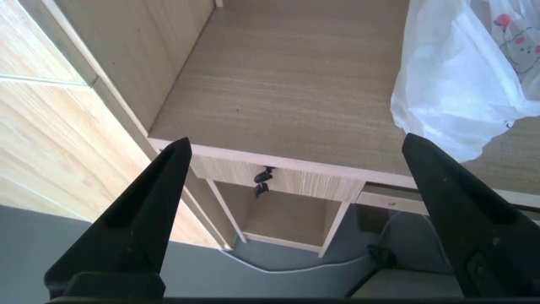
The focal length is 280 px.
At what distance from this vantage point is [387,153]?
36.9cm

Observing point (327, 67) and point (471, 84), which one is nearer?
point (471, 84)

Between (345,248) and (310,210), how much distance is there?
20.5cm

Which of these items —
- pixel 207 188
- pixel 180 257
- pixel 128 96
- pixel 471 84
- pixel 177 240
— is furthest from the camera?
pixel 180 257

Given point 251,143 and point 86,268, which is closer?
point 86,268

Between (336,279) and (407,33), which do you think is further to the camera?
(336,279)

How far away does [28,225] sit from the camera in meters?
1.121

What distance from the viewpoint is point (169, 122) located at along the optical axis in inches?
16.17

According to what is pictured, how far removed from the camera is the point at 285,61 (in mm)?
468

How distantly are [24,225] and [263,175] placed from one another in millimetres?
1252

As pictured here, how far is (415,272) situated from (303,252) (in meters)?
0.390

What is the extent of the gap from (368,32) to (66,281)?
559 mm

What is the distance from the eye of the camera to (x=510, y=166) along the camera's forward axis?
353 mm

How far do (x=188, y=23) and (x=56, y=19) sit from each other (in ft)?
0.819

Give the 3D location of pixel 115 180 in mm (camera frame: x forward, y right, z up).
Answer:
(527, -297, -44)

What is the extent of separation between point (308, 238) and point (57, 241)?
992mm

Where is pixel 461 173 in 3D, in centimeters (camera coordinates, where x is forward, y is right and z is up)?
(9.4, 6.7, -0.6)

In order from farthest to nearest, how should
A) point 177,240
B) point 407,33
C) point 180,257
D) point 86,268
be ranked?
point 180,257 > point 177,240 > point 407,33 > point 86,268

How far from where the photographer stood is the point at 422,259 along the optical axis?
3.139ft

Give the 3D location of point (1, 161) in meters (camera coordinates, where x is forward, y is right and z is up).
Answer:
(0.551, -0.543, -0.008)

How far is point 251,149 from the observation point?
38.0 centimetres

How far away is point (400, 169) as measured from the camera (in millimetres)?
356

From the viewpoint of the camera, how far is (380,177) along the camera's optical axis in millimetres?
366
